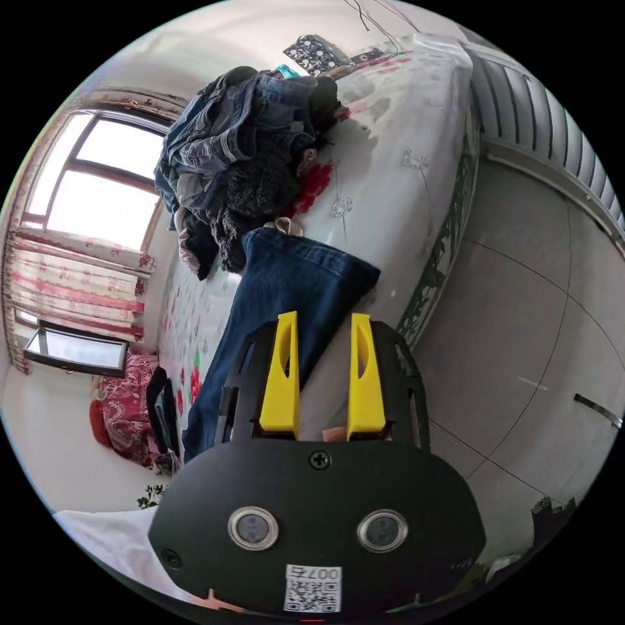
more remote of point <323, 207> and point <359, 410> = point <323, 207>
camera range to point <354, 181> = 22 centimetres
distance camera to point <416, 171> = 16 centimetres
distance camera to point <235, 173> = 24 centimetres
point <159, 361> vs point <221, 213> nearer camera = point <221, 213>
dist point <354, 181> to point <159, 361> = 223 centimetres
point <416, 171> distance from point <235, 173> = 29 centimetres
